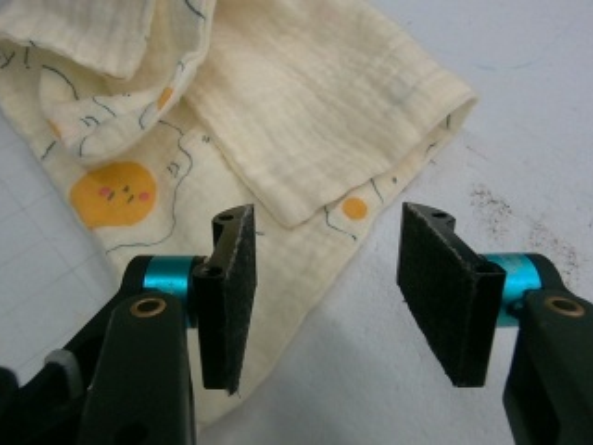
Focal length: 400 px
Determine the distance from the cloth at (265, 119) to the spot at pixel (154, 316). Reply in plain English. I'd say 4.9 in.
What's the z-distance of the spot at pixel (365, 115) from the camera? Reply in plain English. 6.7 in, roughly.
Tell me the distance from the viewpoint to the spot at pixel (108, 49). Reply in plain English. That's 6.4 in.
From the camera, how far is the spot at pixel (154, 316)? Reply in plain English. It's roughly 2.5 in from the lens.
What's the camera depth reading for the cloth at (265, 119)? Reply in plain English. Approximately 6.8 in.
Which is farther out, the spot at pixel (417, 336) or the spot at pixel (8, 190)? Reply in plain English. the spot at pixel (8, 190)
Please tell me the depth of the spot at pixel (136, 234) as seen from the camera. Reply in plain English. I'd estimate 5.6 in.
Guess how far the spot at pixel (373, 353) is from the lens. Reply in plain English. It's about 5.2 in away.
